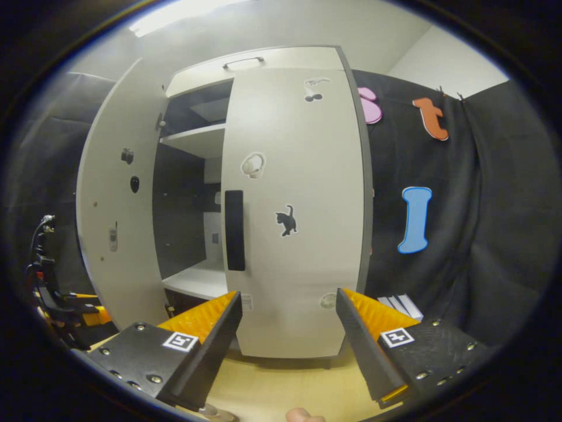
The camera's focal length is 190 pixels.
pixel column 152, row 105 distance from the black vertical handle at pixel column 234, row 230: 44.2 cm
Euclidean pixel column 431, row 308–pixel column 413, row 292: 18.8 cm
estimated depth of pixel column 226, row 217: 31.8 cm
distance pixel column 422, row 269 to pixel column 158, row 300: 96.2 cm
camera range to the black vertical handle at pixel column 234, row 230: 31.9 cm
